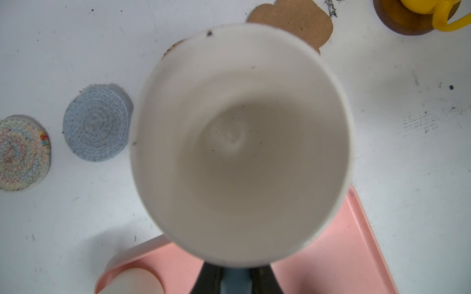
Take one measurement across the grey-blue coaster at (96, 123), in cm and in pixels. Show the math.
Real span ≈ 10.9 cm
Opposite edges: (91, 161), (102, 84)
Span in pixels = √((102 − 91)² + (161 − 84)²) = 78 px
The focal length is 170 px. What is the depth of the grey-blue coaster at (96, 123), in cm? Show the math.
Depth = focal length × real span / span in pixels = 170 × 10.9 / 78 = 23.8 cm
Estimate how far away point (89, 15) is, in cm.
25.7
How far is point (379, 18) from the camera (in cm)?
23.7
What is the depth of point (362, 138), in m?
0.233
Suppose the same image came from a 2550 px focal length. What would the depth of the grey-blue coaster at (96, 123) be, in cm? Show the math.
Depth = focal length × real span / span in pixels = 2550 × 10.9 / 78 = 356.3 cm
